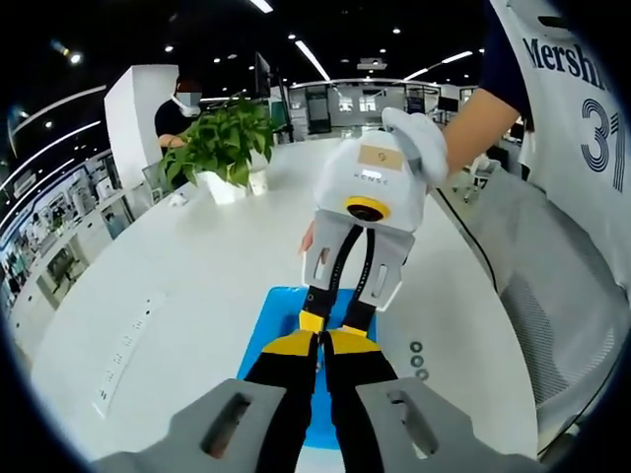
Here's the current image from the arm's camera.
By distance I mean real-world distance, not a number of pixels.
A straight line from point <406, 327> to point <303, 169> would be 74.7 cm long.
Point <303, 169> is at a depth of 83.4 cm.
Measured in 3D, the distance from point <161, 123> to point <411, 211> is 159.2 cm.
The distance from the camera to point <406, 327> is 22.6 cm.
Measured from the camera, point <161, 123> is 94.3 cm away.
